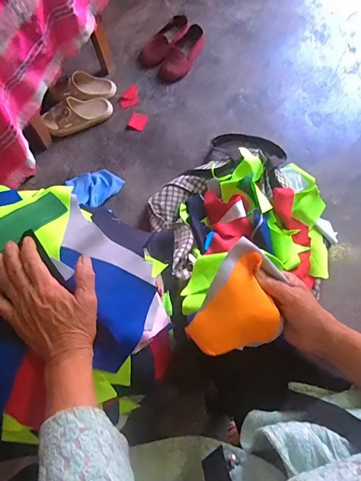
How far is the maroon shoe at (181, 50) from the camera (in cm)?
117.7
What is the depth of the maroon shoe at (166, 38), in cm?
119.8
